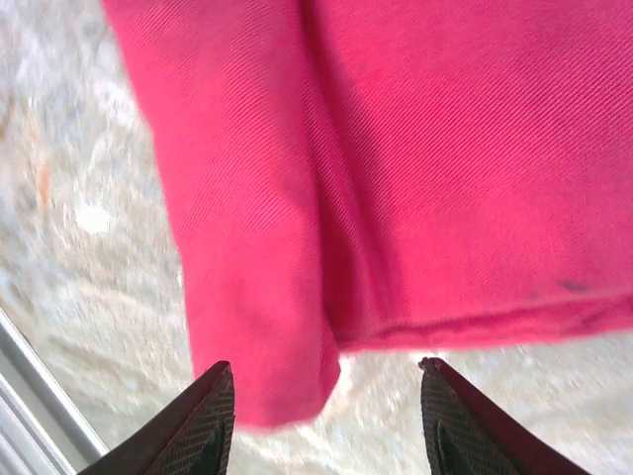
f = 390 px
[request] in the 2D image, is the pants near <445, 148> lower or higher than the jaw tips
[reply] higher
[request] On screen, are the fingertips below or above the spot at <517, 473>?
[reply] above
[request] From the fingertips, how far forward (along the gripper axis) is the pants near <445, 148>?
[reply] 7.9 cm
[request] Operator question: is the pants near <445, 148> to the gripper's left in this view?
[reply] no
